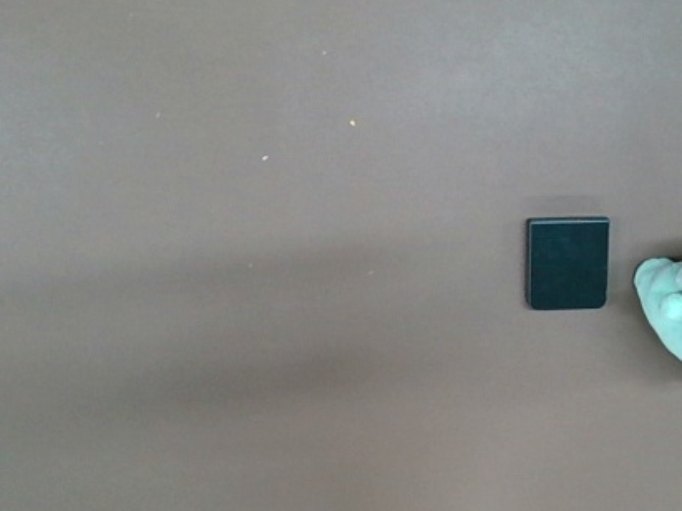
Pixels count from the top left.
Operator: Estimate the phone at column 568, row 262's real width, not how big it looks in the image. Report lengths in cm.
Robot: My estimate is 7.5 cm.
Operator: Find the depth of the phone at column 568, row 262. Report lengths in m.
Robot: 0.584 m from the camera.
